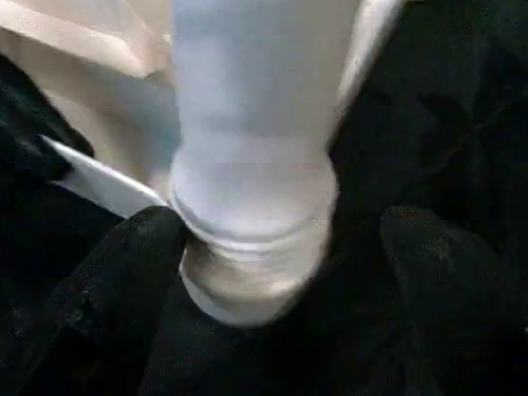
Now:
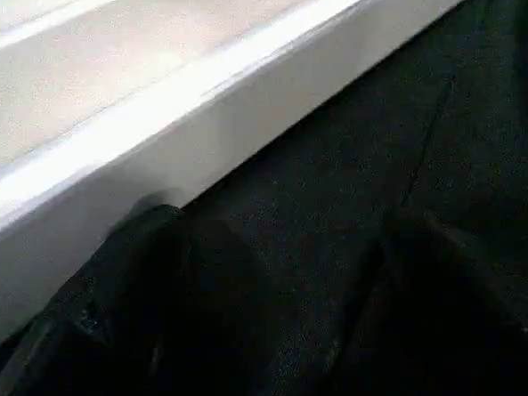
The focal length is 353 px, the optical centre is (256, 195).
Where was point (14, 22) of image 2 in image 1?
[141, 50]
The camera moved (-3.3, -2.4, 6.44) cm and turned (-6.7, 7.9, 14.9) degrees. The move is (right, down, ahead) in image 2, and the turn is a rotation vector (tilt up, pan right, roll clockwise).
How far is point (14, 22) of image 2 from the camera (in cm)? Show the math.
Same point in image 1: (141, 50)
Lens distortion: small
Without the rotation = (141, 50) rotated by (6.7, -7.9, -14.9) degrees = (32, 34)
Shift in x = 32 - 14 = 18 px
Pixels from centre = 32 - 256 = -224 px
Depth = (focal length · move right - pixels from centre · move ahead) / shift = (353 · (-3.3) - (-224) · 6.44) / 18 = (-1164.9 - (-1442.56)) / 18 = 277.66 / 18 = 15.4 cm
